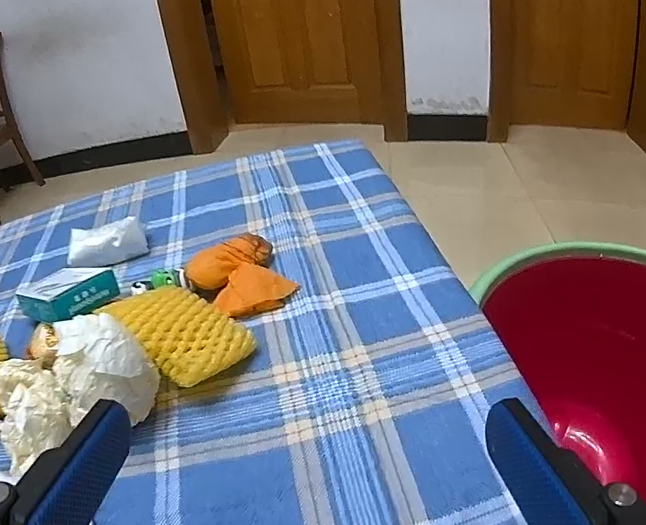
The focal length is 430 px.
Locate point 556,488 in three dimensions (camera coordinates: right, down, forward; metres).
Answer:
(0.047, 0.044, 0.068)

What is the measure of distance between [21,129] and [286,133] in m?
1.49

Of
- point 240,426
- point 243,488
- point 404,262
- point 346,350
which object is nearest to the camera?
point 243,488

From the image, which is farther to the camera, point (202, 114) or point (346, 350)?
point (202, 114)

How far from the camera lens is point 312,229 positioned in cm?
32.9

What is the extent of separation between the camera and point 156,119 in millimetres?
1852

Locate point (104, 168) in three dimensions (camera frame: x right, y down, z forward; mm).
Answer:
(-1133, -500, 2012)

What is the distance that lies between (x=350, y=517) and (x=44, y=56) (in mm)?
2307

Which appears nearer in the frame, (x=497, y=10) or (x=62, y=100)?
(x=497, y=10)

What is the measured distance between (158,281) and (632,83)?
2.40 meters

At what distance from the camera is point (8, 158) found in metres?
1.98

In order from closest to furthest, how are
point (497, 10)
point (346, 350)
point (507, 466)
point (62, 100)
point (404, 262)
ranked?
point (507, 466) → point (346, 350) → point (404, 262) → point (497, 10) → point (62, 100)

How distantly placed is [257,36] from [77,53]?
0.88 m

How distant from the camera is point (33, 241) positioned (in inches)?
14.97

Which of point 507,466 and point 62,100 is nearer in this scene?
point 507,466

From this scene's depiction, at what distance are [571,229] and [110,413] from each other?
4.619 feet

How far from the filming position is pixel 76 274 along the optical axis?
25.9 cm

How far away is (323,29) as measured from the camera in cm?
175.2

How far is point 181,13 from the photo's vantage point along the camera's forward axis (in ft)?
5.09

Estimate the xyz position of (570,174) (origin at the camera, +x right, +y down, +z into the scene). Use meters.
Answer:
(0.981, -0.356, 1.487)

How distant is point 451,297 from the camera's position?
9.94 inches

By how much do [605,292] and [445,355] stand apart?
0.22m

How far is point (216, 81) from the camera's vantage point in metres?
1.93
